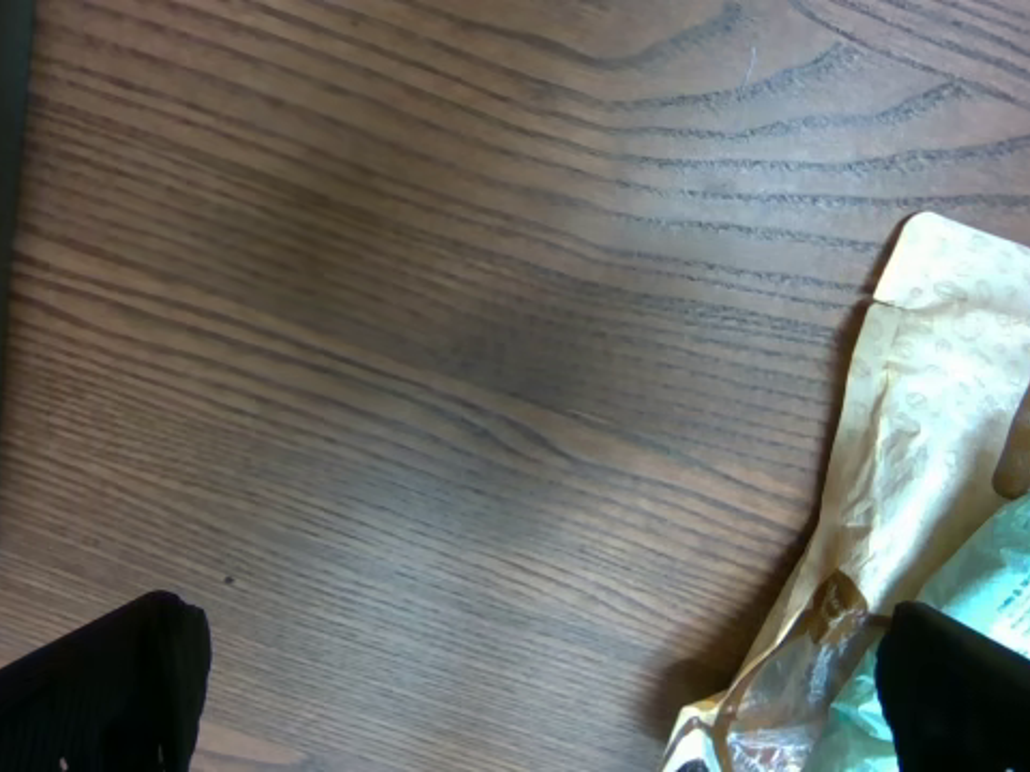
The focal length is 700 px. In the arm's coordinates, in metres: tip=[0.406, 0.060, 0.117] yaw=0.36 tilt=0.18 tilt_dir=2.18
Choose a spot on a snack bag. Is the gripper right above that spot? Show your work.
Snack bag: at (1028, 376)
Spot straight below the gripper: (548, 387)
Offset right in the picture ≈ 0.131 m
Offset up in the picture ≈ 0.010 m
Picture right, in the arm's axes = (cos(yaw), sin(yaw)) = (cos(0.36), sin(0.36)) = (0.936, 0.352)
Picture up, in the arm's axes = (-sin(yaw), cos(yaw)) = (-0.352, 0.936)
Move = offset right · picture right + offset up · picture up = 0.131 · (0.936, 0.352) + 0.010 · (-0.352, 0.936) = (0.119, 0.055) m
Target = tip + move = (0.406, 0.060) + (0.119, 0.055) = (0.525, 0.115) m
Distance to move = √(0.119² + 0.055²) = 0.131 m
Lined up (within 0.02 m)? 0.131 ≥ 0.02, so no
